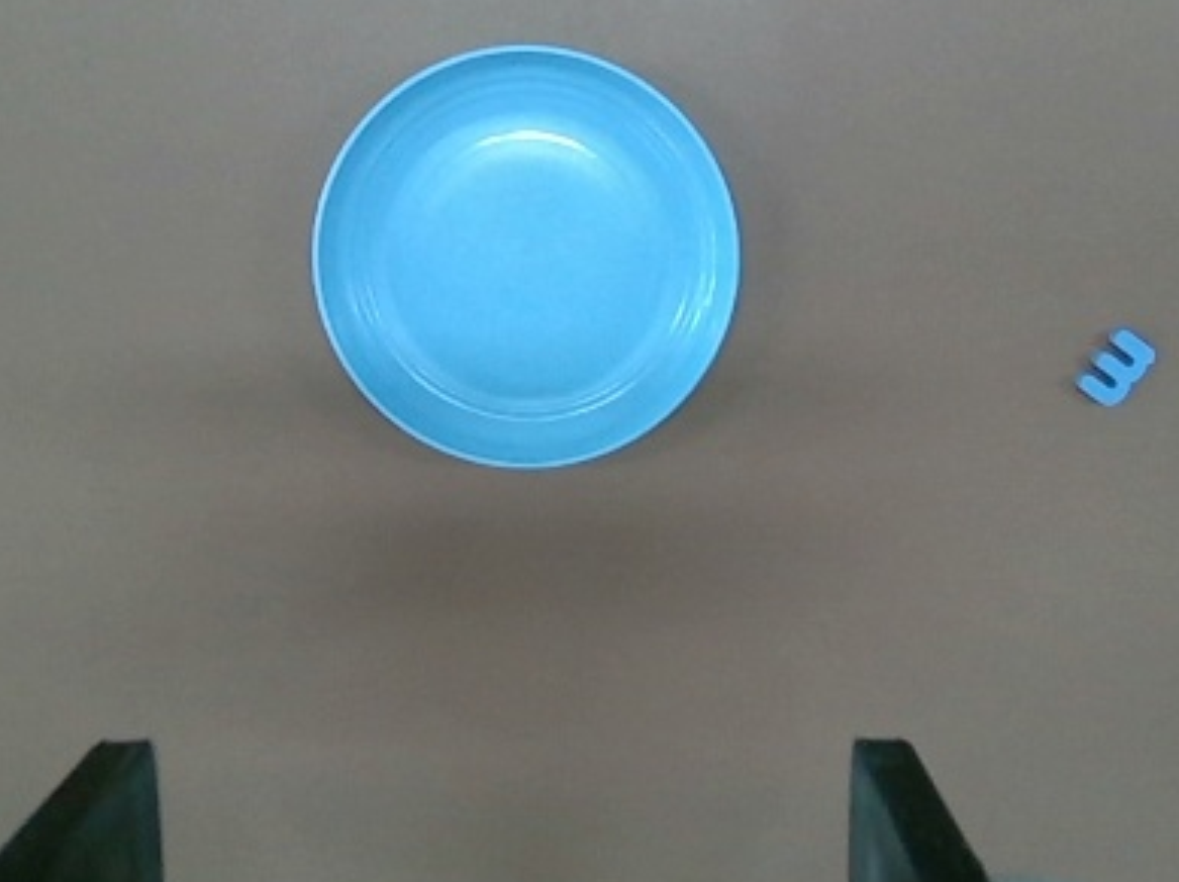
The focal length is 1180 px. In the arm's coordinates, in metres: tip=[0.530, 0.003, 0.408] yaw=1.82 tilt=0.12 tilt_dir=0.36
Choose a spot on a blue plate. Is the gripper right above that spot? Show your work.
Blue plate: at (528, 247)
Where the gripper would land: (549, 278)
Error right in the image ≈ -0.008 m
Error up in the image ≈ 0.016 m
Image right, in the arm's axes = (cos(yaw), sin(yaw)) = (cos(1.82), sin(1.82)) = (-0.247, 0.969)
Image up, in the arm's axes = (-sin(yaw), cos(yaw)) = (-0.969, -0.247)
Move = error right × image right + error up × image up = -0.008 × (-0.247, 0.969) + 0.016 × (-0.969, -0.247) = (-0.014, -0.012) m
New position = tip + move = (0.530, 0.003) + (-0.014, -0.012) = (0.516, -0.009) m
Length of the move = √((-0.014)² + (-0.012)²) = 0.018 m
Lined up (within 0.02 m)? 0.018 < 0.02, so yes
